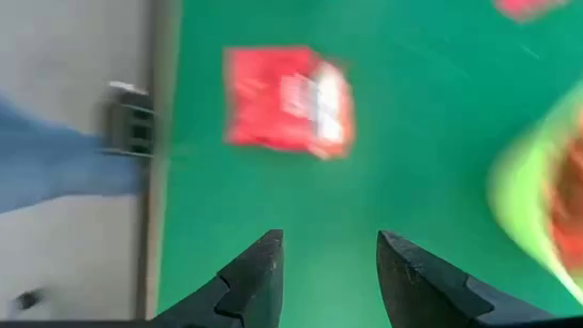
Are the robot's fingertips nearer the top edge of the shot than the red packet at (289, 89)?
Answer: No.
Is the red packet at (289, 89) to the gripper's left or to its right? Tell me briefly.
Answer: The red packet at (289, 89) lies to the gripper's left.
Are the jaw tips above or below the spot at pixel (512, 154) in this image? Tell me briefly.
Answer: In the image, the jaw tips are below the spot at pixel (512, 154).
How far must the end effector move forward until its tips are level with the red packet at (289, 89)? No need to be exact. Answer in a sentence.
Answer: Along the gripper's pointing direction, the red packet at (289, 89) lies ahead of the fingertips by 22 cm.
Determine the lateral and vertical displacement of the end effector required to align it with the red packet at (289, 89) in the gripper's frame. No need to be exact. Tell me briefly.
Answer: Go 2 cm to the left and 3 cm up.
